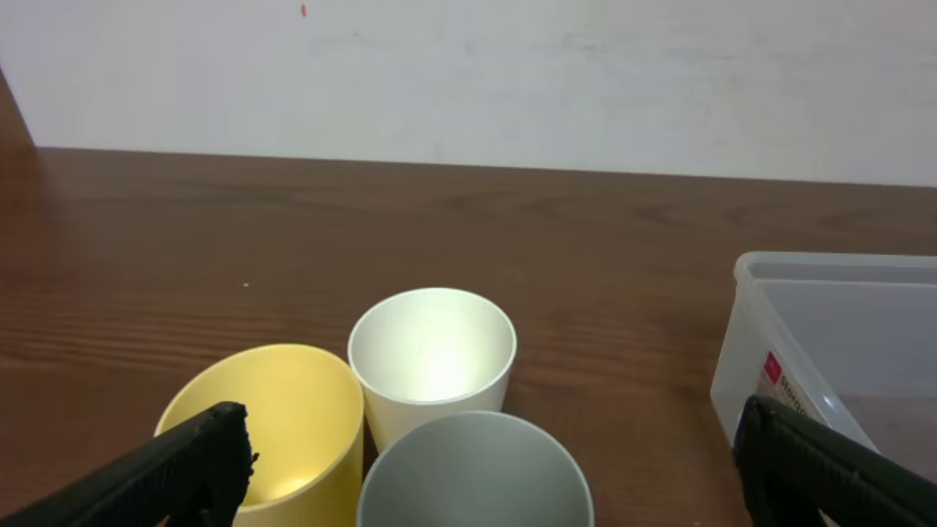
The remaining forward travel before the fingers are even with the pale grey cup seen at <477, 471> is 2.9 in.
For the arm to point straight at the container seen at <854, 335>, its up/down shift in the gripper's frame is 4.3 in down.
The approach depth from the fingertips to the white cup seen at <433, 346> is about 6.0 in.
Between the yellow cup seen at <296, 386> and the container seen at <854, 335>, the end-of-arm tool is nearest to the yellow cup.
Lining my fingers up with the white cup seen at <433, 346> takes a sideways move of 1.0 in to the left.
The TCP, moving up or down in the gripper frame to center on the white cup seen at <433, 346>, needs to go 3.8 in down.
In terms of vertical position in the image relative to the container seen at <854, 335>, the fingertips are further down.
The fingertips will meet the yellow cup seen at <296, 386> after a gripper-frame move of 3.3 in to the left, 3.4 in down and 4.2 in forward.
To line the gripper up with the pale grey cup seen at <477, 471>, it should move 0.1 in to the left and 4.0 in down.
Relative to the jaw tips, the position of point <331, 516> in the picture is lower.
